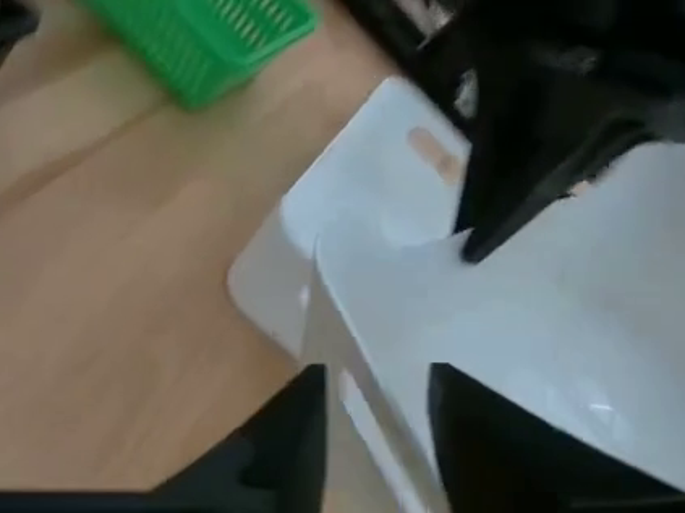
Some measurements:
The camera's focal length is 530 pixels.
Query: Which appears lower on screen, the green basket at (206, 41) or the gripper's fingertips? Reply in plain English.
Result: In the picture, the gripper's fingertips appear lower than the green basket at (206, 41).
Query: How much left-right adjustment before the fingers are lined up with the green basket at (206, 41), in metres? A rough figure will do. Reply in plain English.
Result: 0.08 m to the left to line up with the green basket.
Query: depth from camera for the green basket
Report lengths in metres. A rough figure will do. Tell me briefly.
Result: Close to 0.30 m.
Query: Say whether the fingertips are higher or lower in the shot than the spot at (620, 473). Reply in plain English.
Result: The fingertips are higher in the shot.
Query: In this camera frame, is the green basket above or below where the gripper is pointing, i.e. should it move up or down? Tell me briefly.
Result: Up, in its own frame.
